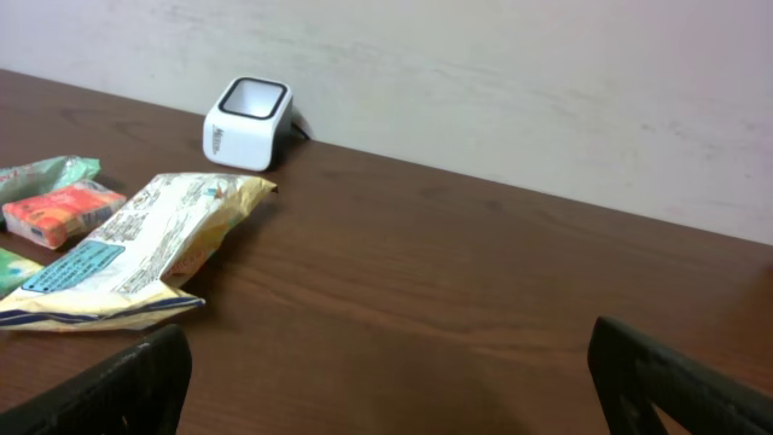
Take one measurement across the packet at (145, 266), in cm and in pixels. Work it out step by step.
True span ≈ 19.1 cm
Endpoints: (66, 330), (257, 177)
Span in pixels = sqrt((257 - 66)^2 + (330 - 177)^2) = 245 px
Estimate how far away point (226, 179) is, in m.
0.357
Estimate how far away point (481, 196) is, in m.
0.557
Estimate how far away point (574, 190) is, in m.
0.603
